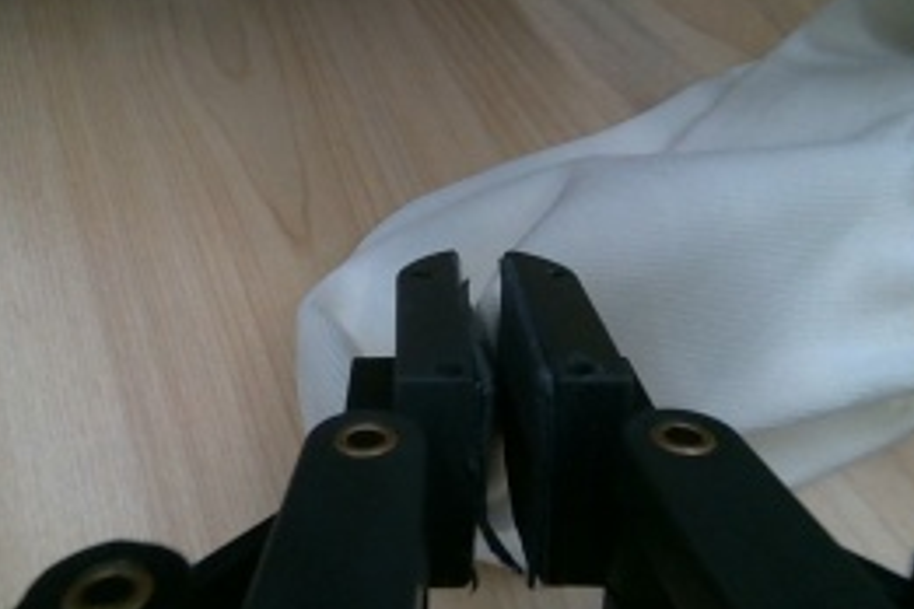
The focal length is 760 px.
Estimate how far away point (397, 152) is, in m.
0.17
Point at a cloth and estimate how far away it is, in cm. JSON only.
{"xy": [810, 229], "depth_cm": 11.0}
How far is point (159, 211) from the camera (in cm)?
16.1
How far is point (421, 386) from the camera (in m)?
0.08
